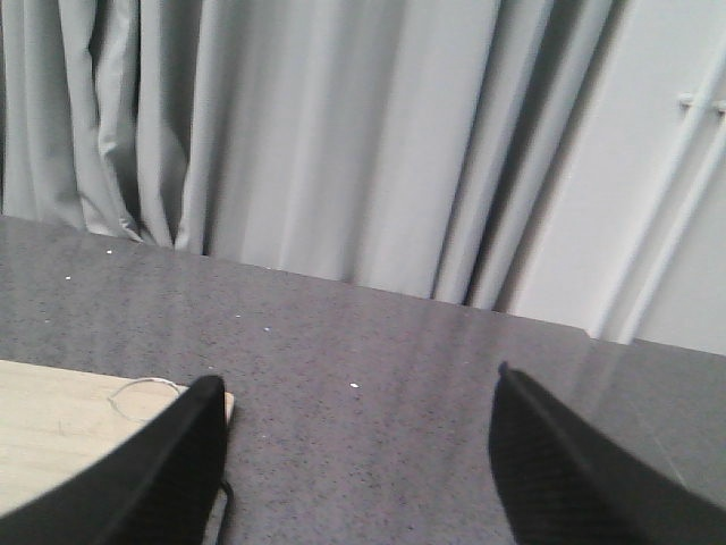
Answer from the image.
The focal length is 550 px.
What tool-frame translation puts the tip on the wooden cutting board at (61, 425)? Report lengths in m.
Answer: left 0.24 m; down 0.21 m; forward 0.28 m
